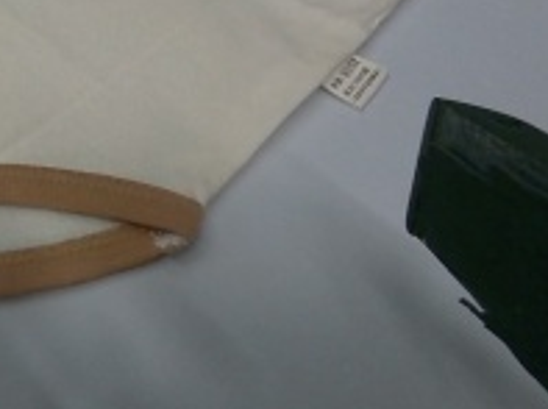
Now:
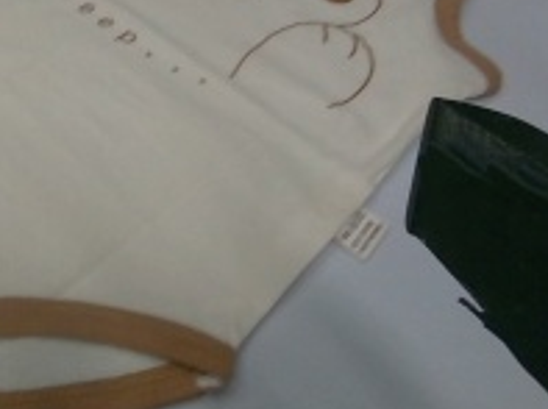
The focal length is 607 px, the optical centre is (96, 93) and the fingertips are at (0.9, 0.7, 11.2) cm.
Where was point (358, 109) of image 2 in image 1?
out of view
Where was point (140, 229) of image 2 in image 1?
[90, 88]
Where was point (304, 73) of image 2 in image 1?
out of view
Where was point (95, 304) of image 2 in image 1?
[33, 166]
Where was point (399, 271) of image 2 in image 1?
[401, 116]
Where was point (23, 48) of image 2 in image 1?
out of view
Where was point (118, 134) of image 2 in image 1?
out of view
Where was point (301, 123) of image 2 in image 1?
out of view
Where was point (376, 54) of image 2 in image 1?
out of view
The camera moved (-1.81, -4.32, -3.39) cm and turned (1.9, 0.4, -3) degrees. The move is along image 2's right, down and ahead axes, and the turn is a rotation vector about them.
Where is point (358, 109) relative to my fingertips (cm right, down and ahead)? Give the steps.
In image 1: out of view, so can't triangulate
Estimated depth ≈ 25.4 cm
Right of the camera = (x - centre x) · depth / focal length = (358 - 96) · 25.4 / 607 = 11.0 cm
Down from the camera = (y - centre y) · depth / focal length = (109 - 93) · 25.4 / 607 = 0.7 cm
From the fingertips = (right, down, depth) - fingertips = (11.0, 0.7, 25.4) - (0.9, 0.7, 11.2) = (10.1, 0.0, 14.2) cm
Between the fingers? no
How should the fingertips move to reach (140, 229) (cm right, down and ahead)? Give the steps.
In image 1: (90, 88)
Lens distortion: small
With the camera's turn undone = (90, 88) rotated by (-1.9, -0.4, 3) degrees = (86, 108)
Parallax in y = 108 - 229 = -121 px
Pixels from centre = 108 - 93 = 15 px
Depth = (focal length · move down - pixels from centre · move ahead) / parallax = (607 · (-4.32) - 15 · (-3.39)) / (-121) = (-2622.24 - (-50.85)) / (-121) = -2571.39 / (-121) = 21.3 cm
Right of the camera = (x - centre x) · depth / focal length = (140 - 96) · 21.3 / 607 = 1.5 cm
Down from the camera = (y - centre y) · depth / focal length = (229 - 93) · 21.3 / 607 = 4.8 cm
From the fingertips = (right, down, depth) - fingertips = (1.5, 4.8, 21.3) - (0.9, 0.7, 11.2) = (0.6, 4.1, 10.1) cm
Between the fingers? no
